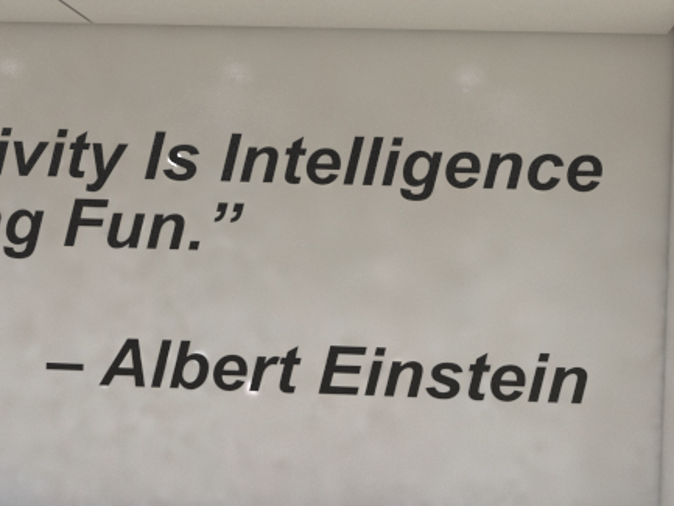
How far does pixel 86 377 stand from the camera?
27.7 ft

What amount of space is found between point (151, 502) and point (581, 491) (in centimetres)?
259

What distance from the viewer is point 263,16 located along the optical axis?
7991mm

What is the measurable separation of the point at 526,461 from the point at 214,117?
9.17 feet

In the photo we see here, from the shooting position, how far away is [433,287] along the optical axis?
824 cm

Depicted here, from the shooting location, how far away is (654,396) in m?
8.11

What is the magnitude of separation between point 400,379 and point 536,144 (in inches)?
63.7

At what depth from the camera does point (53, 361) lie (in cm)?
845

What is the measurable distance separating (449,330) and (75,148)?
2.53m

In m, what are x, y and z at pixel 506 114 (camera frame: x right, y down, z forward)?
(1.01, -0.82, 8.23)

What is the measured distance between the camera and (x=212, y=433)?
27.4 ft

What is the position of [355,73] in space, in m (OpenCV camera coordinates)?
(0.11, -1.07, 8.31)

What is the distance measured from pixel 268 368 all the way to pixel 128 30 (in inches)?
87.4

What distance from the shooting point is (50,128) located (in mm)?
8484

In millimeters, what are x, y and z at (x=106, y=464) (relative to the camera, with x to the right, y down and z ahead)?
(-1402, 1290, 8404)

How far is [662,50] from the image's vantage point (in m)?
8.15

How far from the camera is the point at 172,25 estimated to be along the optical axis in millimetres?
8424

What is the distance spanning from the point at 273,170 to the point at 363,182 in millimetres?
551
